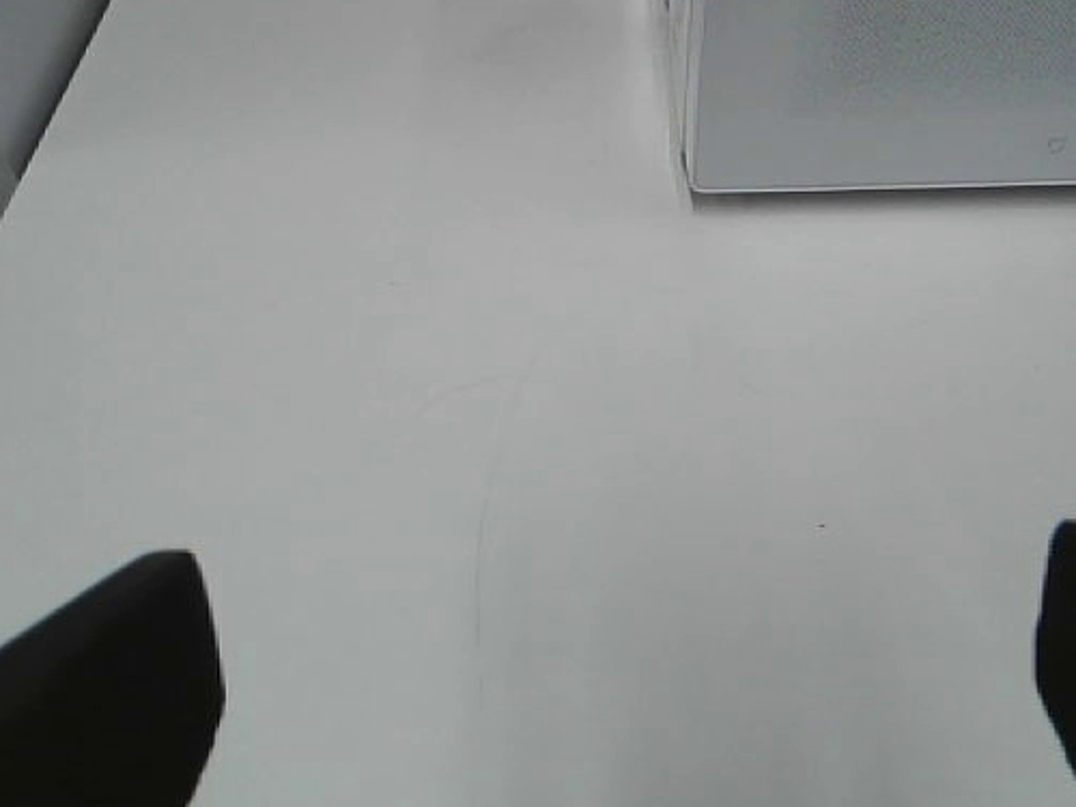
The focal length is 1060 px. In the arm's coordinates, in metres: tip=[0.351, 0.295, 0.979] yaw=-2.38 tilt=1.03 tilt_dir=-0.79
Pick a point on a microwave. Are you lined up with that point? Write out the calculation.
Microwave: at (853, 52)
Going straight down, the gripper lands: below the image
Error right in the image ≈ 0.096 m
Error up in the image ≈ 0.353 m
Image right, in the arm's axes = (cos(yaw), sin(yaw)) = (cos(-2.38), sin(-2.38)) = (-0.724, -0.690)
Image up, in the arm's axes = (-sin(yaw), cos(yaw)) = (0.690, -0.724)
Move = error right · image right + error up · image up = 0.096 · (-0.724, -0.690) + 0.353 · (0.690, -0.724) = (0.174, -0.322) m
Target = tip + move = (0.351, 0.295) + (0.174, -0.322) = (0.525, -0.027) m
Distance to move = √(0.174² + (-0.322)²) = 0.366 m
Lined up (within 0.02 m)? 0.366 ≥ 0.02, so no
